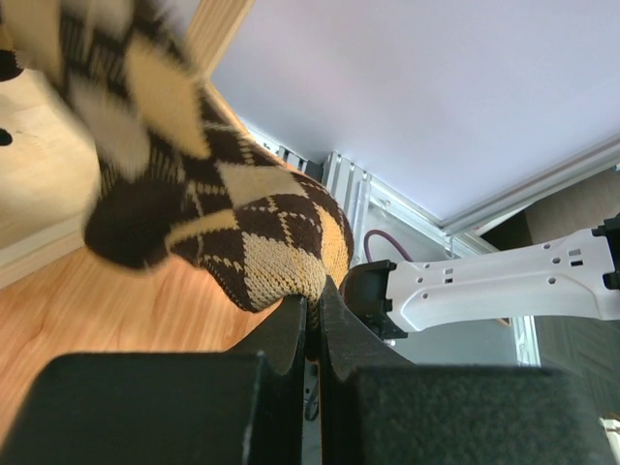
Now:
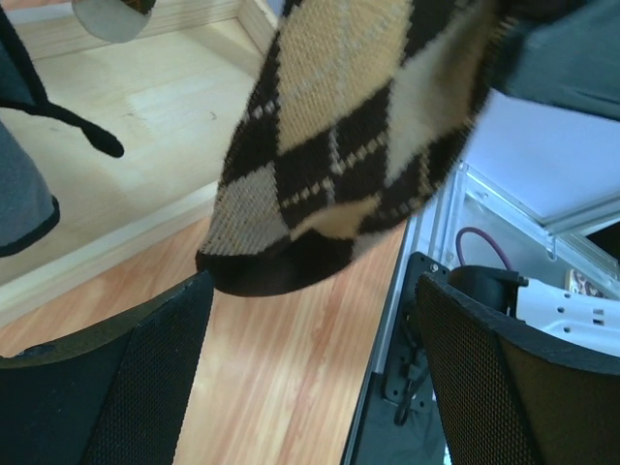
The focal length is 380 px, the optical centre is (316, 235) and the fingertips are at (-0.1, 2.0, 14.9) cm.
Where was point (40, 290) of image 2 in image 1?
out of view
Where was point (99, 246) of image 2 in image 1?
out of view
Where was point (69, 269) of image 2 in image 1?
out of view
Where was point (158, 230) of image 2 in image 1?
[51, 247]
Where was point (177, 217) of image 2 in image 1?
[74, 234]
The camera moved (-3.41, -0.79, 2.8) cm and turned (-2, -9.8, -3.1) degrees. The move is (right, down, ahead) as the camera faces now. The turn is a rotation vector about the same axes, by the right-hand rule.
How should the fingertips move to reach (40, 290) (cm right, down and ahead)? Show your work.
In image 1: out of view, so can't triangulate
Depth ≈ 28.9 cm
Right of the camera ≈ -21.4 cm
Down from the camera ≈ 4.2 cm
Offset = (right, down, depth) - fingertips = (-21.4, 4.2, 28.9) - (-0.1, 2.0, 14.9) = (-21.3, 2.2, 14.0) cm
Between the fingers? no
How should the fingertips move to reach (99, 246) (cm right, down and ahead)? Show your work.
In image 1: out of view, so can't triangulate
Depth ≈ 30.9 cm
Right of the camera ≈ -17.9 cm
Down from the camera ≈ 0.9 cm
Offset = (right, down, depth) - fingertips = (-17.9, 0.9, 30.9) - (-0.1, 2.0, 14.9) = (-17.8, -1.1, 16.0) cm
Between the fingers? no
